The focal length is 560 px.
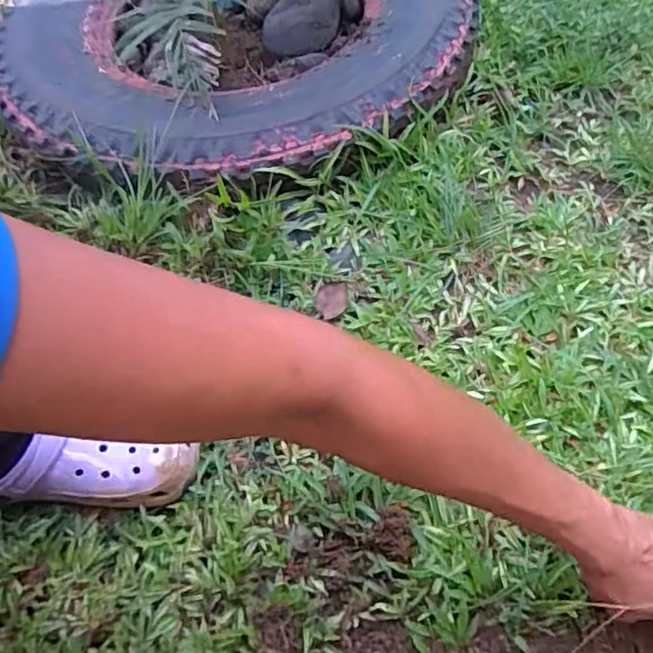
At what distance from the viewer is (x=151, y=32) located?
28.50 inches

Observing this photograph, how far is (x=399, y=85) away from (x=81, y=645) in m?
0.65

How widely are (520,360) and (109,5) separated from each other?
30.99 inches

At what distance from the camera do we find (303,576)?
0.50 meters

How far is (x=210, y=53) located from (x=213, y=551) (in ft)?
1.73

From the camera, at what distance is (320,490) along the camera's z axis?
52.3cm

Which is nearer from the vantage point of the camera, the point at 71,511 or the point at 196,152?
the point at 71,511

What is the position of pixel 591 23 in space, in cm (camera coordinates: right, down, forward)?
(41.7, -47.8, 82.5)

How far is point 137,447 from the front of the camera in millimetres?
528

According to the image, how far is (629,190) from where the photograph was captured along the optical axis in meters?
0.67

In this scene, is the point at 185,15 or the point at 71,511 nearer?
the point at 71,511

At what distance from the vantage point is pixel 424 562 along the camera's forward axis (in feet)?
1.58

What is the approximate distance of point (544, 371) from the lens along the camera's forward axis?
55.0 cm

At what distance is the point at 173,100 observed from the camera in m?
0.68

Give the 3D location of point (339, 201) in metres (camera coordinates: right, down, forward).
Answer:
(0.016, -0.150, 0.662)

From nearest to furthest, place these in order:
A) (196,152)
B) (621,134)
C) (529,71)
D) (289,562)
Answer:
1. (289,562)
2. (196,152)
3. (621,134)
4. (529,71)

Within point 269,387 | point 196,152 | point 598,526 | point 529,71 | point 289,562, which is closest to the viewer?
point 269,387

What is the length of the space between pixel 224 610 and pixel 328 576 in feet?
0.29

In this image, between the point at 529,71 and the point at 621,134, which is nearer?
the point at 621,134

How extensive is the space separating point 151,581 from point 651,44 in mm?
948

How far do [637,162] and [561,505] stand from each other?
0.54 metres

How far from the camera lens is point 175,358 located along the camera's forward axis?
221 millimetres

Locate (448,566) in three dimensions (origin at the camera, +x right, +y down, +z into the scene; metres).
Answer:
(0.103, 0.200, 0.482)
